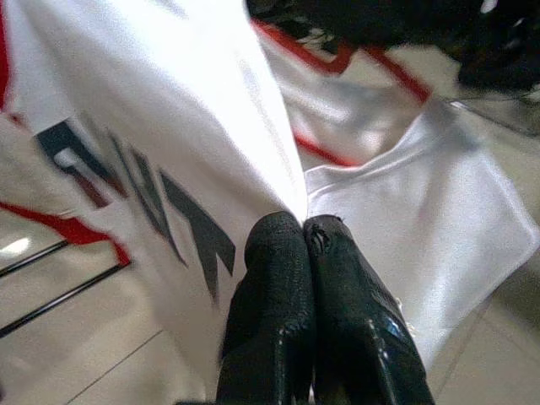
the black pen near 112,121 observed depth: not in this picture
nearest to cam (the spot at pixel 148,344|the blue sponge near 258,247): not visible
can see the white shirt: yes
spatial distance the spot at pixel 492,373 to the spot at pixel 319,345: 1080 mm
